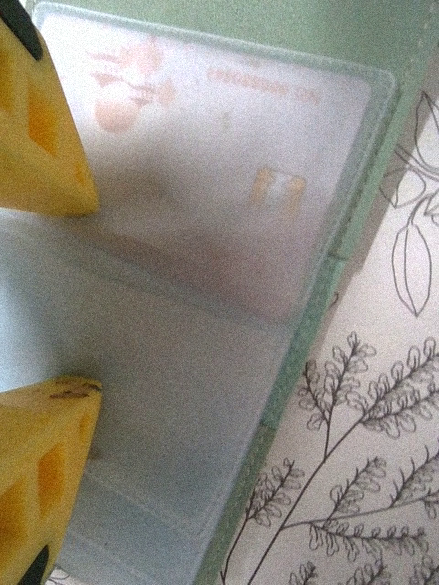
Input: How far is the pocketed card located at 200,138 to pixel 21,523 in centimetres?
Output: Looks like 8.4 cm.
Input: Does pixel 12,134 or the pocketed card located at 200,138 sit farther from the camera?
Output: The pocketed card located at 200,138 lies farther out.
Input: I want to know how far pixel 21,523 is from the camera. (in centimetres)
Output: Pixel 21,523 sits about 5.8 cm away.
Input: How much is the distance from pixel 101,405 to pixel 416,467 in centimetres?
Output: Best guess: 7.8 cm.
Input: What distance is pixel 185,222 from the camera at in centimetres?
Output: The depth is 8.6 cm.
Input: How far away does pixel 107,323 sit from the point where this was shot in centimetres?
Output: It's about 9.1 cm away.
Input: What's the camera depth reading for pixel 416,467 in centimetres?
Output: The camera is 8.1 cm from pixel 416,467.
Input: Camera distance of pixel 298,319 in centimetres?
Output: Around 8.3 cm.
